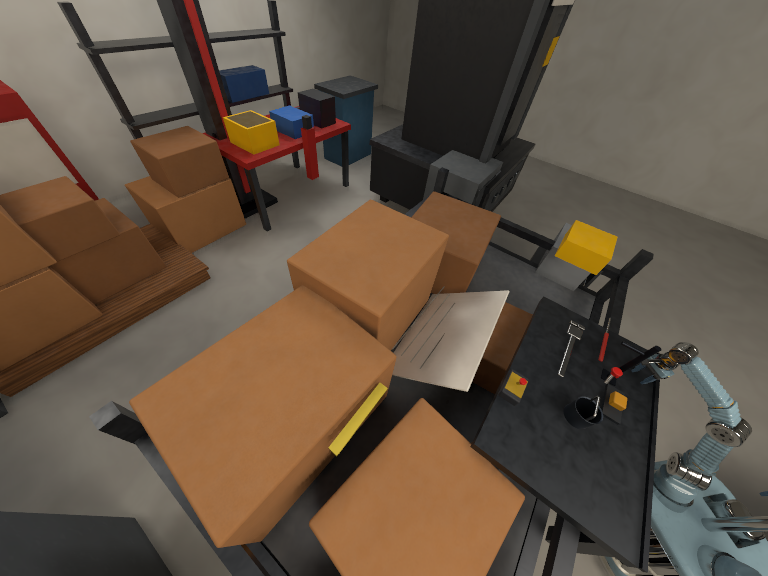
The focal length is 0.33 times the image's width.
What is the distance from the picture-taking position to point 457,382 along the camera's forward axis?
131.8 centimetres

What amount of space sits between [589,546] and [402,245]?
140.6cm

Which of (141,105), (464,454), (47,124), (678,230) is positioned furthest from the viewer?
(678,230)

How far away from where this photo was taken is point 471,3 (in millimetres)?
2157

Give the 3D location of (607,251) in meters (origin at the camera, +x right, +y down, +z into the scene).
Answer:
(1.295, -0.212, 1.633)

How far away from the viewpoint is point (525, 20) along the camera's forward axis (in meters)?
2.04

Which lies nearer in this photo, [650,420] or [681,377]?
[650,420]

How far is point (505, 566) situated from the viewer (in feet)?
3.79

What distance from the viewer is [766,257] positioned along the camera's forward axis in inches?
142.26

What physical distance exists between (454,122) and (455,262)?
1748mm

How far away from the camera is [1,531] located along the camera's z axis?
2.928 ft

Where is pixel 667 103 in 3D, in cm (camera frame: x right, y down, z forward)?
(374.3, -243.6, 371.9)

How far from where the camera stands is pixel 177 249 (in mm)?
2623

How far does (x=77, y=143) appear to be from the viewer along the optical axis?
109.65 inches

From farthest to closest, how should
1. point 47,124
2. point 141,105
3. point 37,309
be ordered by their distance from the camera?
point 141,105 > point 47,124 > point 37,309

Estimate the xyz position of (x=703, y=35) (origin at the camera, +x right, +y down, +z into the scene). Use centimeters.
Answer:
(369.9, -292.3, 326.2)

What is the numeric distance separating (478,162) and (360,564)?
298.7 cm

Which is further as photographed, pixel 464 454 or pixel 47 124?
pixel 47 124

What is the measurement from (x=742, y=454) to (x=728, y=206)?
3.76m

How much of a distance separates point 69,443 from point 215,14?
4235 mm

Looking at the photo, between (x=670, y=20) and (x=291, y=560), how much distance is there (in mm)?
6089

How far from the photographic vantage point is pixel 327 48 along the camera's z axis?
4424mm

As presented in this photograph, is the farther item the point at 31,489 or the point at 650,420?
the point at 31,489
